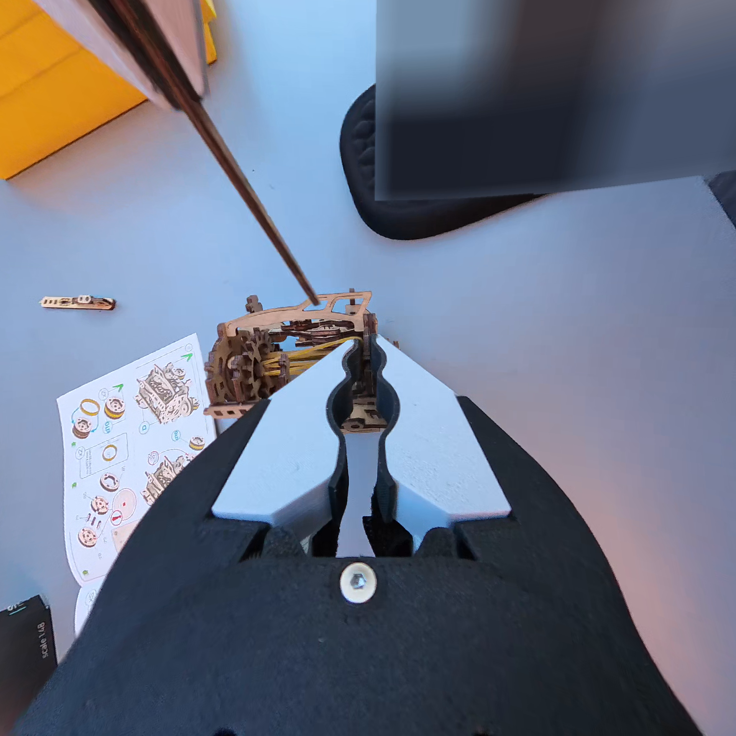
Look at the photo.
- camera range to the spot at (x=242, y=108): 0.27m
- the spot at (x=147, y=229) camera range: 0.27m
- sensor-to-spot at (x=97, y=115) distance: 0.30m
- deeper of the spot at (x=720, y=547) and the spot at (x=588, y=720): the spot at (x=720, y=547)
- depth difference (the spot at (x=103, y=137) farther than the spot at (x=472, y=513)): 0.24m
